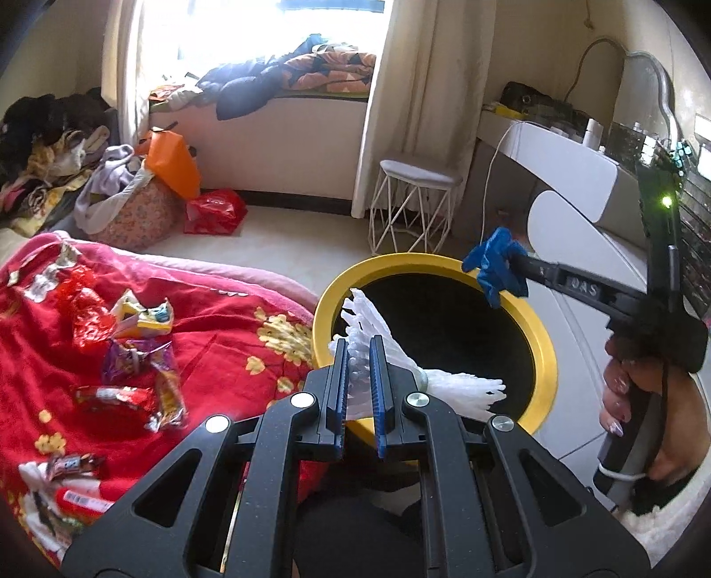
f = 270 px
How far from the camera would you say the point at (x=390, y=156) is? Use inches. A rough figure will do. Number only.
41
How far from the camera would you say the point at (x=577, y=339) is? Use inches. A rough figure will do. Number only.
16
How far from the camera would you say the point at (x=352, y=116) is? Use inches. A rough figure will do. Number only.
45
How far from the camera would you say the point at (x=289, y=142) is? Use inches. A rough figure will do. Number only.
49
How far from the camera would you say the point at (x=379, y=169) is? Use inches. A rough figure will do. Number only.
44
